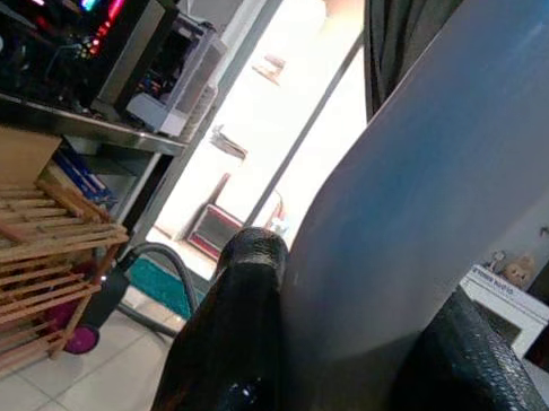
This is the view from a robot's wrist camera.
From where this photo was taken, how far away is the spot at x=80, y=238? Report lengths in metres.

1.082 m

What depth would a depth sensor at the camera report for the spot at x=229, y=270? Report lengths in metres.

0.077 m

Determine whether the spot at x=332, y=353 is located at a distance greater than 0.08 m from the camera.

No

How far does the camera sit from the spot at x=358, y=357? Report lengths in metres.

0.062 m

